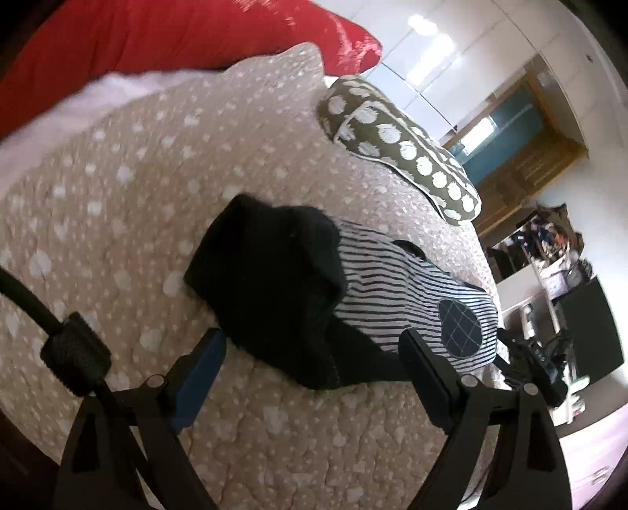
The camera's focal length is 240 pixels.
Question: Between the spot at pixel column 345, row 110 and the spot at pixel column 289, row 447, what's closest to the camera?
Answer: The spot at pixel column 289, row 447 is the nearer one.

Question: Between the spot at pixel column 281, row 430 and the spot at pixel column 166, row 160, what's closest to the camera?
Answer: The spot at pixel column 281, row 430 is the nearer one.

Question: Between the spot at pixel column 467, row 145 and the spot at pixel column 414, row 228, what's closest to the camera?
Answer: The spot at pixel column 414, row 228 is the nearer one.

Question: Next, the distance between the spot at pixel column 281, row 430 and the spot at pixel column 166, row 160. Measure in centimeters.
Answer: Roughly 21.3 cm.

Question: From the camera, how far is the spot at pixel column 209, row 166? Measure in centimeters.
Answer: Looks like 18.2 cm.

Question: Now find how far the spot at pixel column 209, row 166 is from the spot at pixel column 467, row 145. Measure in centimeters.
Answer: About 332.2 cm apart.

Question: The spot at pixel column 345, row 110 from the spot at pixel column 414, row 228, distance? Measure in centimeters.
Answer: 21.7 cm or so.

